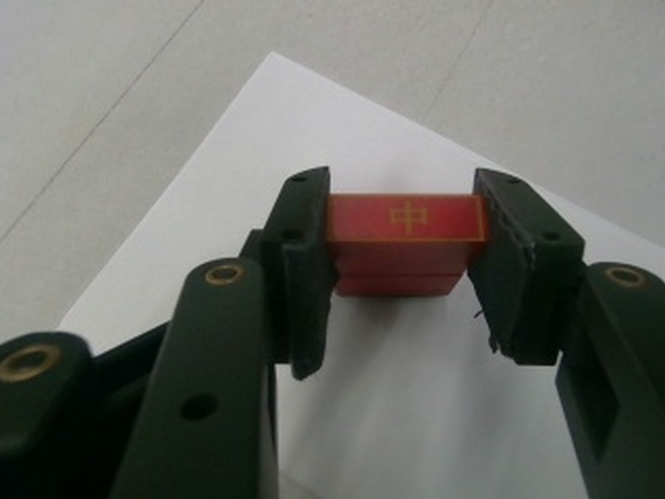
Operator: Based on this photo, what's the distance between the red stamp block at pixel column 406, row 235 and the point at column 433, row 421? Spell it out.
Robot: six centimetres
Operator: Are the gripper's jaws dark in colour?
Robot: Yes, they are dark.
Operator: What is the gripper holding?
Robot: A red block with gold markings
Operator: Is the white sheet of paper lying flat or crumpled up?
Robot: The white sheet of paper is lying flat.
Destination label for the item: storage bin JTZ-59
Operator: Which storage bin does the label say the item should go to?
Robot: The item should go to storage bin JTZ-59.
Operator: What's the straight distance from the point at column 645, row 111 over to the point at column 375, row 317? Spell it out.
Robot: twelve centimetres
